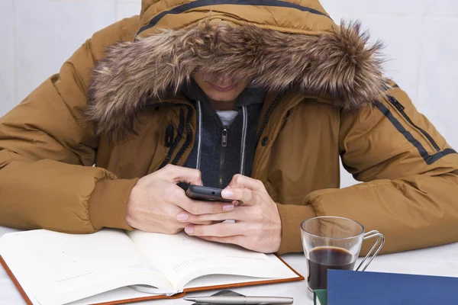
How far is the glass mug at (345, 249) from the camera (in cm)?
87.0
